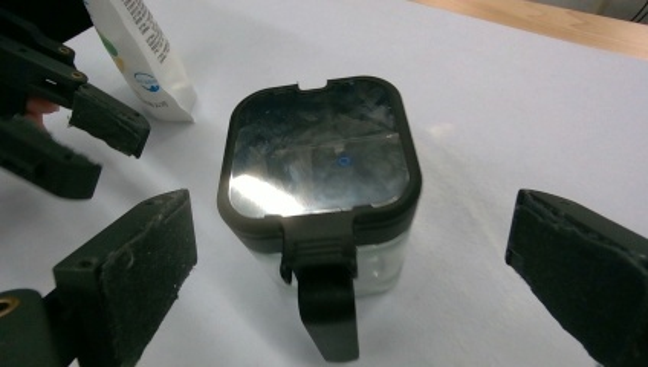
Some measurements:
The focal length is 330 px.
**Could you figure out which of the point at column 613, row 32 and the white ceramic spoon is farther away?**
This photo doesn't show any white ceramic spoon.

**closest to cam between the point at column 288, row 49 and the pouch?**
The pouch

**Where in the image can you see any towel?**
I can't find the towel in this picture.

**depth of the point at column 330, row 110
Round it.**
14 cm

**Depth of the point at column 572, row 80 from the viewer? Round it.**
24 cm

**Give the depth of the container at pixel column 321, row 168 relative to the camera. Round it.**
12 cm

